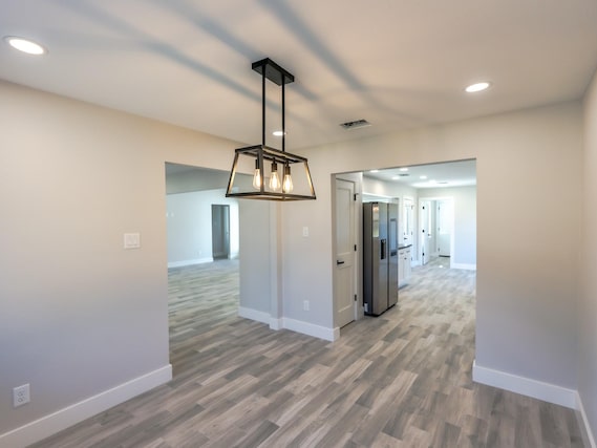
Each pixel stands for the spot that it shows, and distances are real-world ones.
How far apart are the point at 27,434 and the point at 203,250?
843 centimetres

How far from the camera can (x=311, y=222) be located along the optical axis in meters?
3.93

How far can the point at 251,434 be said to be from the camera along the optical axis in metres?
2.16

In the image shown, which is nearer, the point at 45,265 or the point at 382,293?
the point at 45,265

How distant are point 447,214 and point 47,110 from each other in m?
12.0

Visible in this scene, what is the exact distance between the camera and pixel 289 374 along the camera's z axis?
3012 millimetres

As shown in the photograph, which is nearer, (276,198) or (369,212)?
(276,198)

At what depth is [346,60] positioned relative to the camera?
1786 mm

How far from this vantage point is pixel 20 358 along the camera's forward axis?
204 cm

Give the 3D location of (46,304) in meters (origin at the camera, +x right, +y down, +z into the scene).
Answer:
(-1.84, 0.59, 2.16)

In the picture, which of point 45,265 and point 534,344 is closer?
point 45,265

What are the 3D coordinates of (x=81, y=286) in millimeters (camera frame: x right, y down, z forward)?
(-1702, 493, 2317)

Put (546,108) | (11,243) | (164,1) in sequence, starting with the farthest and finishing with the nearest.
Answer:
1. (546,108)
2. (11,243)
3. (164,1)

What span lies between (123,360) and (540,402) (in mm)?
3550

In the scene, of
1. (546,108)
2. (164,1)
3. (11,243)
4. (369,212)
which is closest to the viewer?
(164,1)

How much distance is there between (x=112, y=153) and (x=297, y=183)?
87.1 inches

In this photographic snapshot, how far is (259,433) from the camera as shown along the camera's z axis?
2173 mm

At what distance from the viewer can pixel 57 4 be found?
1.28 m

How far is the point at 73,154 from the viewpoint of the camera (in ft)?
7.50

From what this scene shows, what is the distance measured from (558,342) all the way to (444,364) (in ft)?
3.49

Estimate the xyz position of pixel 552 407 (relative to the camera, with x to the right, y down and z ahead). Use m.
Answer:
(2.05, 1.49, 2.46)

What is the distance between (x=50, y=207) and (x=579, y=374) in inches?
166

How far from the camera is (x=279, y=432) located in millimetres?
2181
